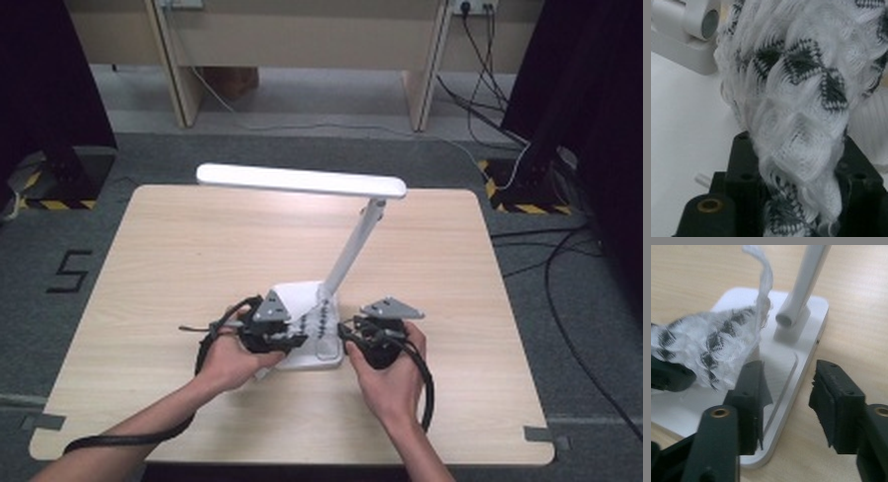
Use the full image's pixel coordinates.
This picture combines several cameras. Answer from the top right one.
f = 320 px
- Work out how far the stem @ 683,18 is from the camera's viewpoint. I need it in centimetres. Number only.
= 14.0
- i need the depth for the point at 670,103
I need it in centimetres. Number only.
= 14.9
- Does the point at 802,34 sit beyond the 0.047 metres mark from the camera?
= yes
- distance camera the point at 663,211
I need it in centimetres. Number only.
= 12.3
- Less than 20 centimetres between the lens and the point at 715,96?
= yes
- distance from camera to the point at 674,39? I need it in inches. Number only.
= 6.0
